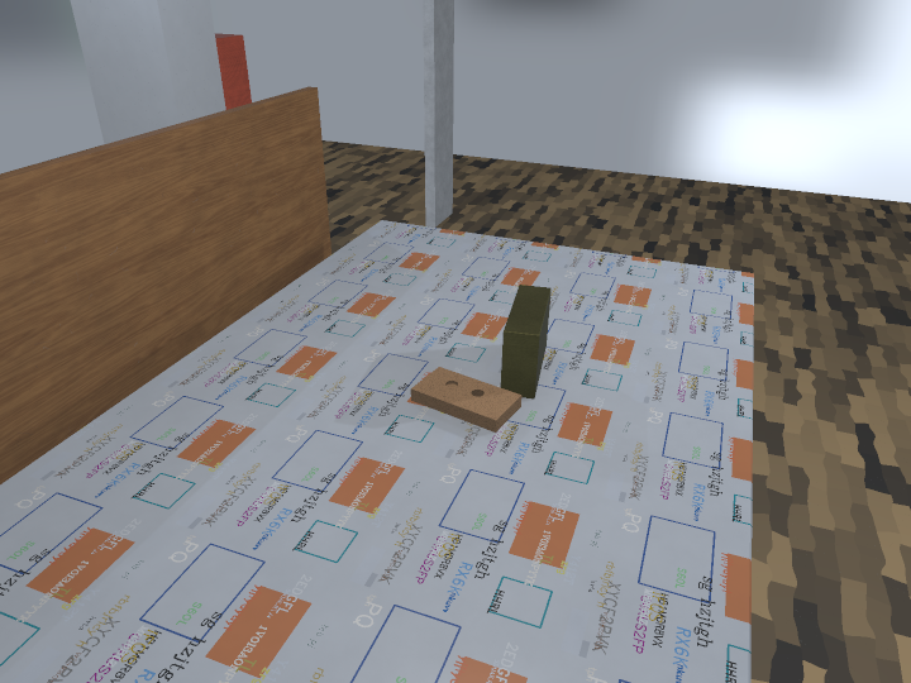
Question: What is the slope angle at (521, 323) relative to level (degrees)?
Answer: 0

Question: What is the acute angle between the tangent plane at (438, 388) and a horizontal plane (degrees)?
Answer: 0

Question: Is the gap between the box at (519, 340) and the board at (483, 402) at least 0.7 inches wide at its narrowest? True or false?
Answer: False.

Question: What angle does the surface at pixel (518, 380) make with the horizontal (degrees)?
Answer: 90

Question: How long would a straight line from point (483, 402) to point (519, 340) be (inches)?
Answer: 3.2

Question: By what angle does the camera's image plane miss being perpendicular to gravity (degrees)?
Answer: 61

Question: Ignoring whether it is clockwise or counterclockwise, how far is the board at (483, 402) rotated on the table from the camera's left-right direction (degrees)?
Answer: 33

